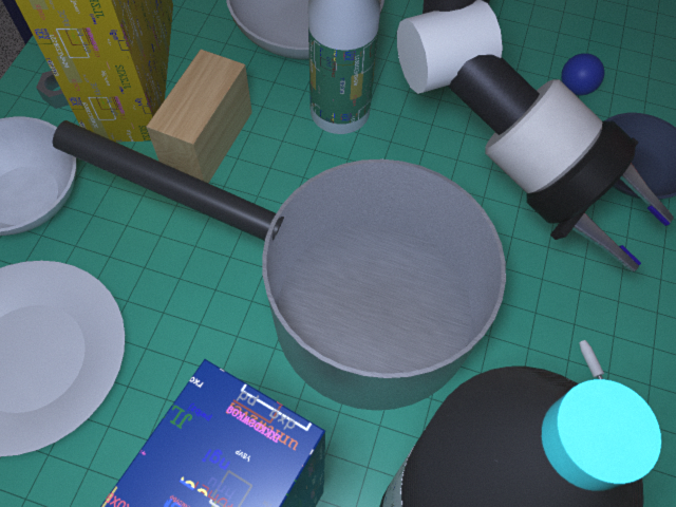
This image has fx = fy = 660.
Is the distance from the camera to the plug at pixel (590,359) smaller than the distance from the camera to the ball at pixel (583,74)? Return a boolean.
true
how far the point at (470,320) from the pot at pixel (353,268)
0.106 meters
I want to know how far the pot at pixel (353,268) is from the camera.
0.555 meters
